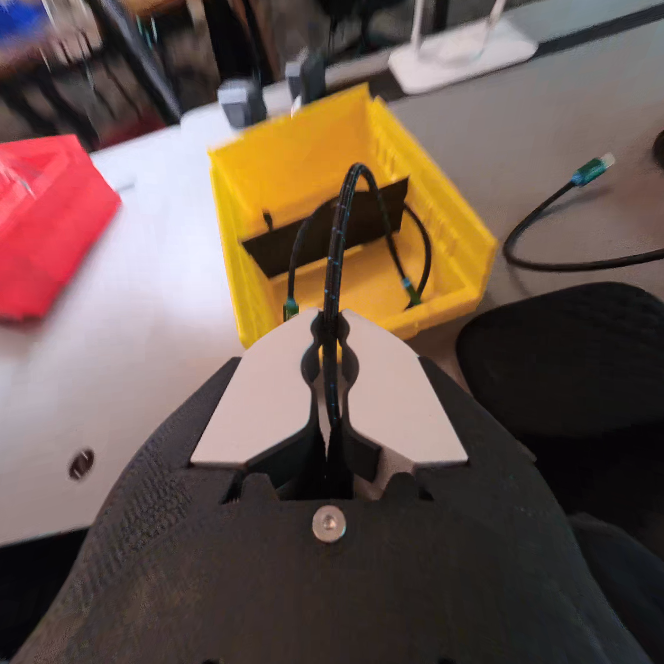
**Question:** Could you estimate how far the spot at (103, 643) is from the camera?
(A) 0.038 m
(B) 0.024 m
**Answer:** A

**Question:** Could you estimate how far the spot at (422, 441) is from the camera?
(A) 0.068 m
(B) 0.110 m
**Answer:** A

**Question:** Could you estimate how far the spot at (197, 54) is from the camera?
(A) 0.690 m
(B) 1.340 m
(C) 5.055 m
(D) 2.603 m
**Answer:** D

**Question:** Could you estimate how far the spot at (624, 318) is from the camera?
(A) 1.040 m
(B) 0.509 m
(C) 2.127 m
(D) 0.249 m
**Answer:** D

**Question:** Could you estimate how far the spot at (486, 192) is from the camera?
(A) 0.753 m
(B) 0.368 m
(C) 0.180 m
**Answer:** B

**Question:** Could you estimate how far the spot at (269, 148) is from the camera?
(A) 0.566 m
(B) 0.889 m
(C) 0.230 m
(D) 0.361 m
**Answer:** D

